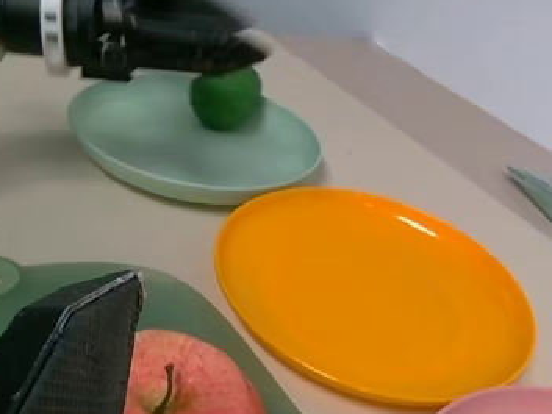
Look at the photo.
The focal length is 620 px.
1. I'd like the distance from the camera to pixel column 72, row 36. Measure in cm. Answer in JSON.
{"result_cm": 34.5}
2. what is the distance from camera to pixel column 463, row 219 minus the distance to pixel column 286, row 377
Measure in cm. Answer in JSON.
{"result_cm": 20.4}
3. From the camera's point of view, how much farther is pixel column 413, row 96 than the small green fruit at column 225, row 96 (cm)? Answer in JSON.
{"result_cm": 26.6}
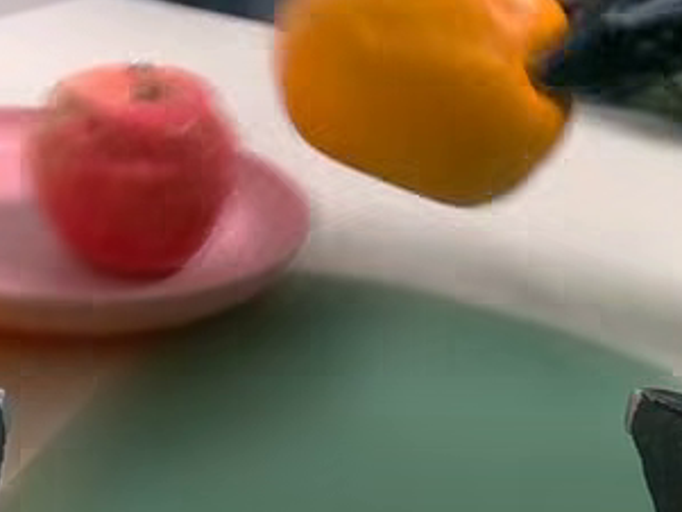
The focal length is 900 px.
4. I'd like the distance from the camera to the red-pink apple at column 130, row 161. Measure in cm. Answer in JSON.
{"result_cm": 30.3}
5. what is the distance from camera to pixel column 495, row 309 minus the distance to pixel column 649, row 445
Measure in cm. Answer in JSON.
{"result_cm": 27.4}
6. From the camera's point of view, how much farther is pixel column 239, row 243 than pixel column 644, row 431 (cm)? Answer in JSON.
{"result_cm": 26.4}
